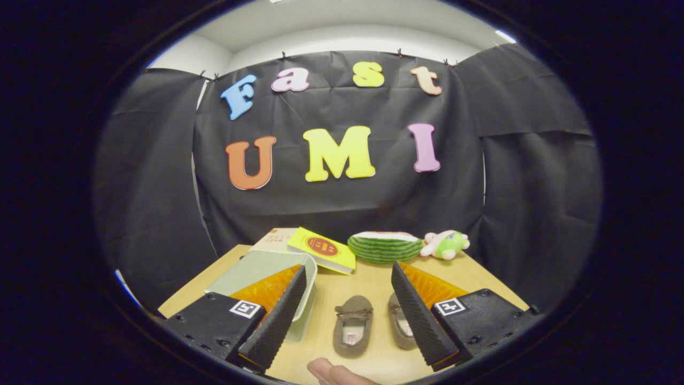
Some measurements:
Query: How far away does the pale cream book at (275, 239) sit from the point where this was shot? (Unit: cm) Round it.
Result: 68 cm
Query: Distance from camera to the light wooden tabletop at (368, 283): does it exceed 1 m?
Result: nope
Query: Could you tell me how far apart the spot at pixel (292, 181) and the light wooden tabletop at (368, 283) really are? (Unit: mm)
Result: 668 mm
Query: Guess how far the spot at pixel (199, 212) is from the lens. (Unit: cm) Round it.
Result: 81 cm
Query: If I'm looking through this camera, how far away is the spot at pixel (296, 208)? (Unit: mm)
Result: 894 mm
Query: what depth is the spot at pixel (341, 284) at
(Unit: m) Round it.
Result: 0.52 m
